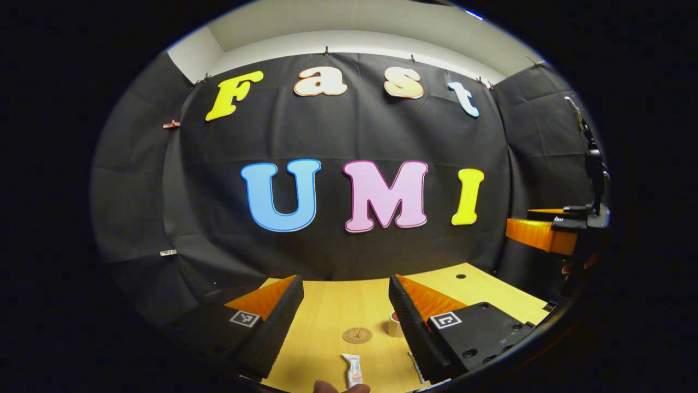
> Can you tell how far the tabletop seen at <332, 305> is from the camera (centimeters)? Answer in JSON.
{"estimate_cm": 56.7}
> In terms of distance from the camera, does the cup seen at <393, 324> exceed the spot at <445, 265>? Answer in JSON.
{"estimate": false}
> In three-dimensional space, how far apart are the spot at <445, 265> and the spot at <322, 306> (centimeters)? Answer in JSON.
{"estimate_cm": 65.4}
